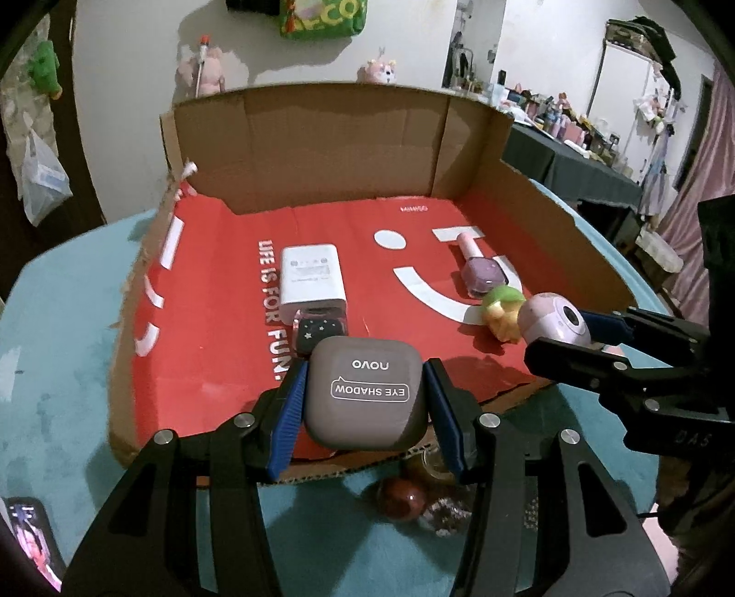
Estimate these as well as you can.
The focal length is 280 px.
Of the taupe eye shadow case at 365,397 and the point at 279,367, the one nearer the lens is the taupe eye shadow case at 365,397.
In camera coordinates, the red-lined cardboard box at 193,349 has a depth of 15 centimeters.
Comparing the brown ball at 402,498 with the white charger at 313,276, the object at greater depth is the white charger.
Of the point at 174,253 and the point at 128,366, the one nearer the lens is the point at 128,366.
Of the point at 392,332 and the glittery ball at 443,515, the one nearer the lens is the glittery ball at 443,515.
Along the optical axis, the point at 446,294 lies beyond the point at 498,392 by 6 centimeters.
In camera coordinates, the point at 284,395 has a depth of 9 centimeters.
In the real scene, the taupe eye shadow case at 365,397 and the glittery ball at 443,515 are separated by 8 centimeters, point to point.
